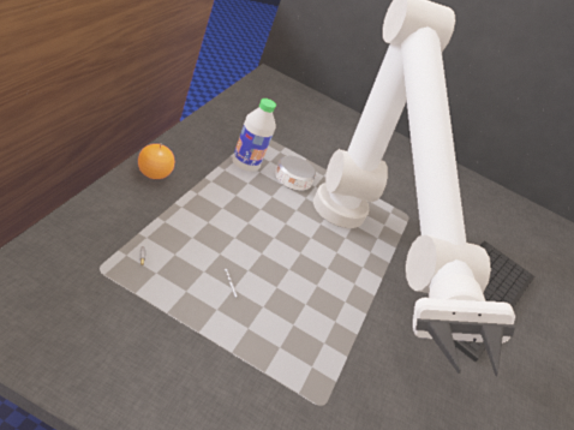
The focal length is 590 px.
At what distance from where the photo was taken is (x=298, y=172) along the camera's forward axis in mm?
1248

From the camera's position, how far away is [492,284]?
1216 millimetres

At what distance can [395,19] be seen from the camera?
3.431 feet

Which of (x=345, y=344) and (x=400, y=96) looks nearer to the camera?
(x=345, y=344)

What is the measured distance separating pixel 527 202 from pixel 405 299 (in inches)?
26.75

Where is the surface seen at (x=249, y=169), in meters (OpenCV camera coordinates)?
(-0.080, -0.095, 1.249)

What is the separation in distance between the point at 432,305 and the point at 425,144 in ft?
0.952

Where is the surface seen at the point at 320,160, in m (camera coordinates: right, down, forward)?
(0.077, -0.128, 1.389)

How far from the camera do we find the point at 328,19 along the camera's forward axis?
156.8cm

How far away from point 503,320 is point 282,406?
32.4 cm

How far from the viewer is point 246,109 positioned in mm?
1453

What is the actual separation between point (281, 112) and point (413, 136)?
0.577 metres

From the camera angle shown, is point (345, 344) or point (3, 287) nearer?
point (3, 287)

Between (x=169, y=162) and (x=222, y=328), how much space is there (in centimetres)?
35.2

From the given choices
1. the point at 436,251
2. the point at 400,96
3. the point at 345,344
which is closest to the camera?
the point at 436,251

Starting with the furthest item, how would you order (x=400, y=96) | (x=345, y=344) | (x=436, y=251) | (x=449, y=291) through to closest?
(x=400, y=96) > (x=345, y=344) > (x=436, y=251) > (x=449, y=291)

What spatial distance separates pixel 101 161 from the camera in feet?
5.013

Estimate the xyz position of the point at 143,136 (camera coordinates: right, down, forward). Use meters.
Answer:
(-0.412, -0.226, 1.700)

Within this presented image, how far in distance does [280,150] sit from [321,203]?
21.4 centimetres

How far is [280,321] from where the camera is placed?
95.6cm

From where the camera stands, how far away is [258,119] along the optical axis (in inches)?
46.70

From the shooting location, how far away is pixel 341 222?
1200 millimetres
